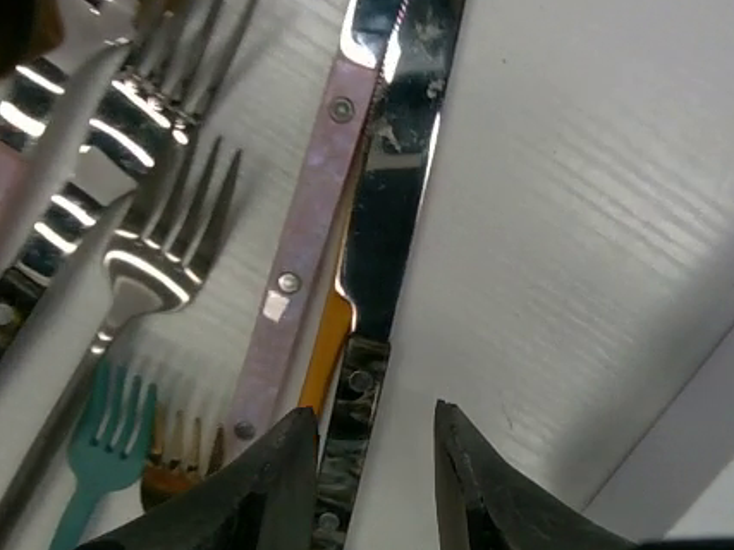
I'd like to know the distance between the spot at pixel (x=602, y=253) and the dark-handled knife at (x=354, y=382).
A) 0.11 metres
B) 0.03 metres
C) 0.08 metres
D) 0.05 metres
C) 0.08 metres
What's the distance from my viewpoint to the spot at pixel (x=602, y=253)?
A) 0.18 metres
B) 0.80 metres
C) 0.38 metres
A) 0.18 metres
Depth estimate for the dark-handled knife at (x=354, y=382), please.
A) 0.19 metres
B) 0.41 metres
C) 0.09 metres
A) 0.19 metres
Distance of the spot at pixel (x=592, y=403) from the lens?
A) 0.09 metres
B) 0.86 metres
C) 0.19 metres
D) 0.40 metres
C) 0.19 metres
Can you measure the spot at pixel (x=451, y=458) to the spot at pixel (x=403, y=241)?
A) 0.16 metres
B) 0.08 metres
B) 0.08 metres
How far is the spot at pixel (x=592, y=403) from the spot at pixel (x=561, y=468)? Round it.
0.02 metres
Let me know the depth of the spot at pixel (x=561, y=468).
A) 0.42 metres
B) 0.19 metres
B) 0.19 metres
